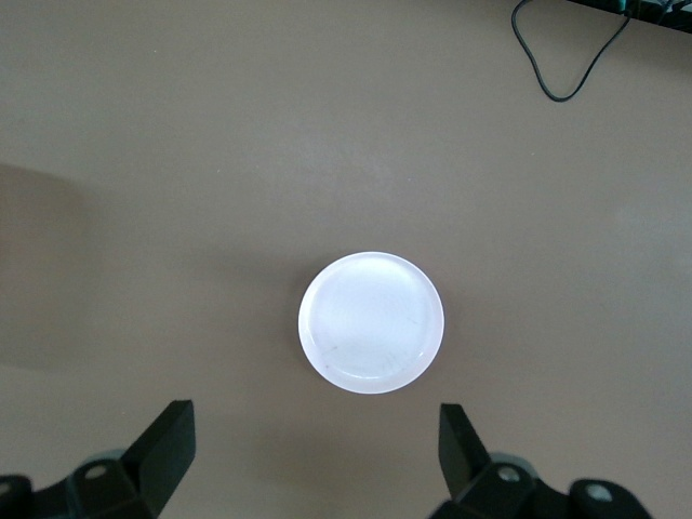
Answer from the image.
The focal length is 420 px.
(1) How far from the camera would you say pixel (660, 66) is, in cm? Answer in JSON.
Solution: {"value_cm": 52.2}
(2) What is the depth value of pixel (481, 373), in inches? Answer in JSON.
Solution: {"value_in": 22.0}
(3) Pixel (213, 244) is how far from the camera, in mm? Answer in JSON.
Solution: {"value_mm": 536}
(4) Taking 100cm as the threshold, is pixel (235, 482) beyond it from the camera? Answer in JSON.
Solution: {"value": false}
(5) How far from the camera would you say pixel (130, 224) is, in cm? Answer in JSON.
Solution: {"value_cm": 53.2}
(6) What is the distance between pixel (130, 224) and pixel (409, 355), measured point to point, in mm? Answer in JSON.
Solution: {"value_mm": 397}
